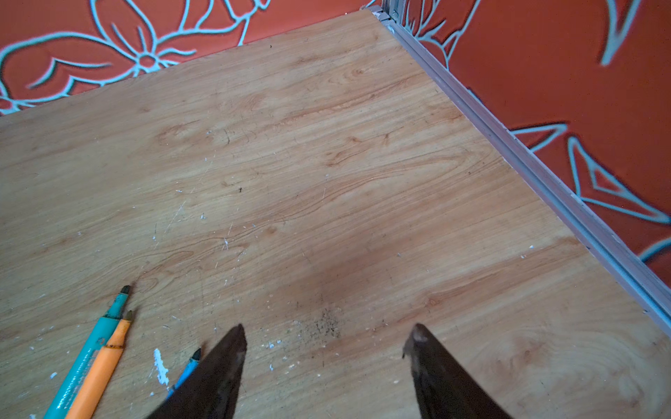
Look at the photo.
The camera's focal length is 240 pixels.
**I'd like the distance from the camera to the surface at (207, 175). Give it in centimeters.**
The depth is 27.9 cm.

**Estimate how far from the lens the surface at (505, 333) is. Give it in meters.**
About 0.183 m from the camera.

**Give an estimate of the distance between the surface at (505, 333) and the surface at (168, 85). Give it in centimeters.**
roughly 50.4 cm

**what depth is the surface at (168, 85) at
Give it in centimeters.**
Estimated at 36.6 cm.

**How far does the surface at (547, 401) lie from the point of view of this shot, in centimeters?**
It's roughly 16.3 cm from the lens.

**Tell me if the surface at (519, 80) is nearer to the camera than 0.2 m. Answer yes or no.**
No.

